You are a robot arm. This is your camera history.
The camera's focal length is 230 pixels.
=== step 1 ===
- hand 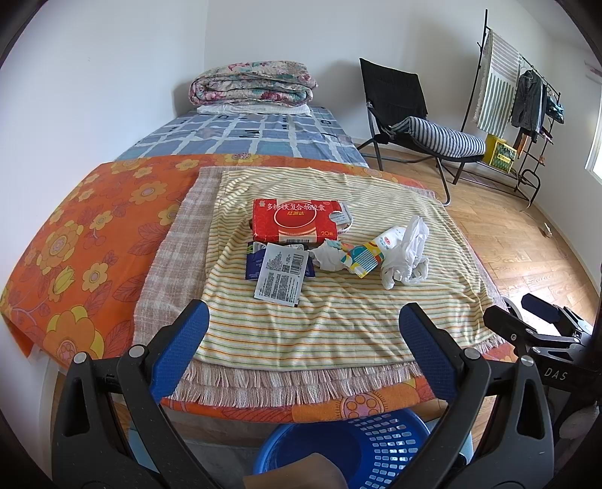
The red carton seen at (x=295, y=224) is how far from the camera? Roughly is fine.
367 mm
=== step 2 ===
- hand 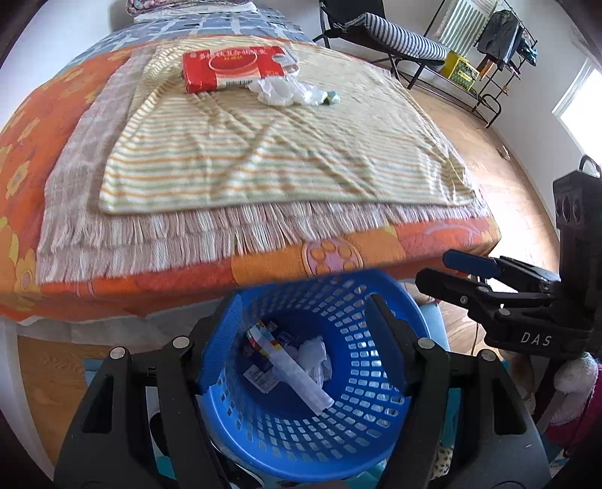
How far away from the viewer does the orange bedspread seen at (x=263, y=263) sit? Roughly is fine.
168 mm
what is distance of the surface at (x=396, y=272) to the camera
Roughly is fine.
262 mm
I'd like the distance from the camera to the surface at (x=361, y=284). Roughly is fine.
273 mm
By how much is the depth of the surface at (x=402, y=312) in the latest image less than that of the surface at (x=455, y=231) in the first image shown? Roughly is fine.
242 mm
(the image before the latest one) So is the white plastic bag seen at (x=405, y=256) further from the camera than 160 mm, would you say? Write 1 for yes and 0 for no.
1
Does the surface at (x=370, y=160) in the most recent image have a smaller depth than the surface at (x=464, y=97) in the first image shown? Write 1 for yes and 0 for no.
1
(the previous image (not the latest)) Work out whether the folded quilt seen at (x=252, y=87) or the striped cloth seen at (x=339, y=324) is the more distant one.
The folded quilt
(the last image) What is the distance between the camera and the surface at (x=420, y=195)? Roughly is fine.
253 mm
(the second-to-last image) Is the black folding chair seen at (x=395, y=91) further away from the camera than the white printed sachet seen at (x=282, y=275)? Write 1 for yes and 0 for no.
1
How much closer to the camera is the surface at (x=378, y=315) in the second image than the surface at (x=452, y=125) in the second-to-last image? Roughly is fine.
1539 mm
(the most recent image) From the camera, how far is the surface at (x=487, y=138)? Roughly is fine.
1615 mm
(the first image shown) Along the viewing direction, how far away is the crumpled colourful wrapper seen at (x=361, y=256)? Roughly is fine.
320 mm
